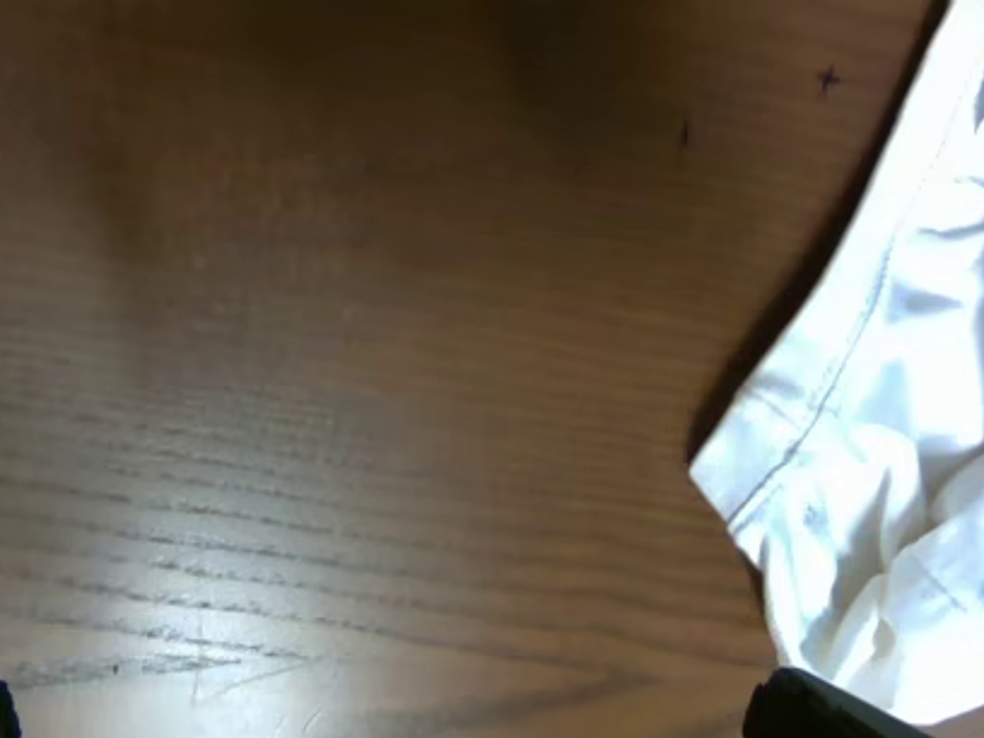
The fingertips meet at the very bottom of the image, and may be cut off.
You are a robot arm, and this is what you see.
From the fingertips, how far forward (along the gripper axis) is the white cloth at (922, 469)? Report lengths in inches. Format: JSON Answer: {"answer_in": 4.4}
Would you say the white cloth at (922, 469) is left or right of the gripper? Format: JSON Answer: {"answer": "right"}
